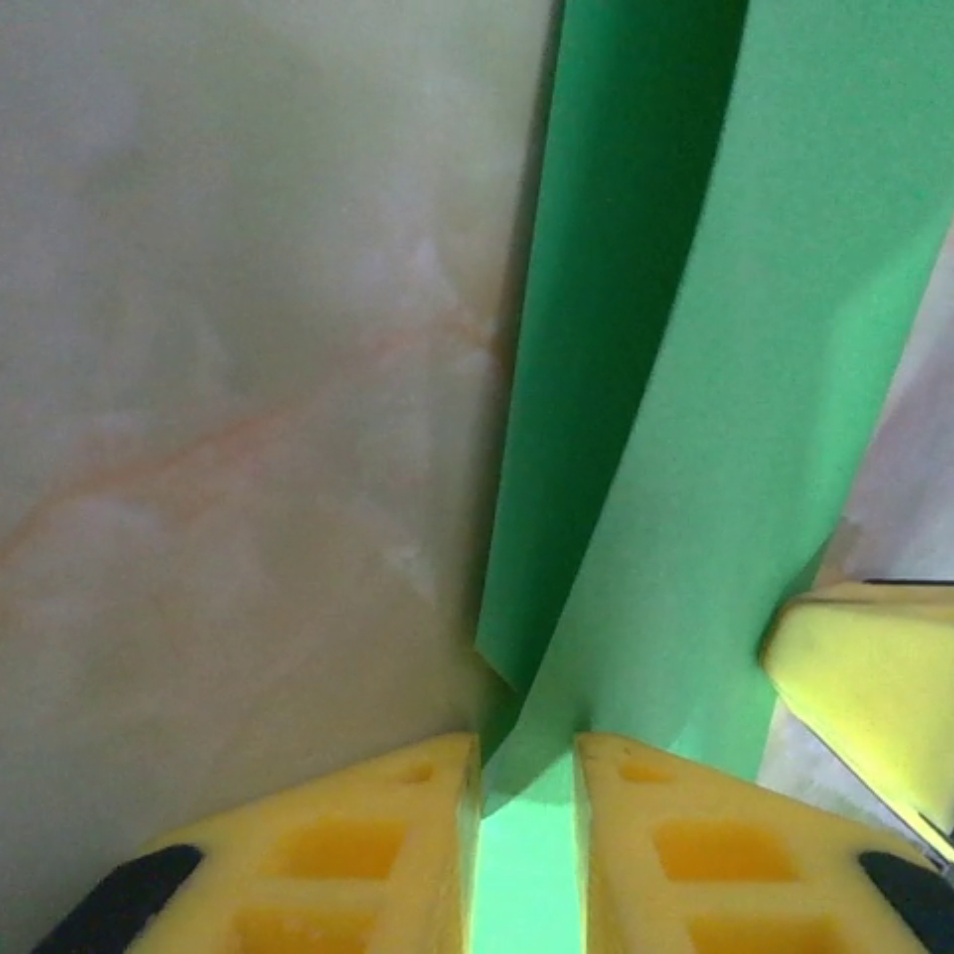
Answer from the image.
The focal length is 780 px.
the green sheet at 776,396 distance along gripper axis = 1.5 in
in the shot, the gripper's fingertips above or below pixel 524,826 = above
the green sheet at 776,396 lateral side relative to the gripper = right
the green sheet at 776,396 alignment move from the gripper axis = right: 1.4 in / up: 1.0 in
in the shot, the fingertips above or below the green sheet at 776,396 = below
